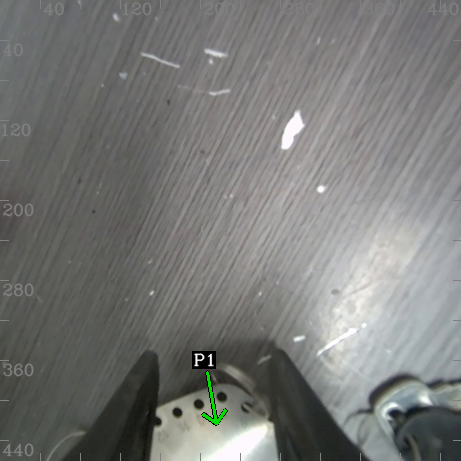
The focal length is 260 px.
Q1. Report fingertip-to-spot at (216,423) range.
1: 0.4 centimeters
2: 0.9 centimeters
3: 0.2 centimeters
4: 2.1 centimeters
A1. 4

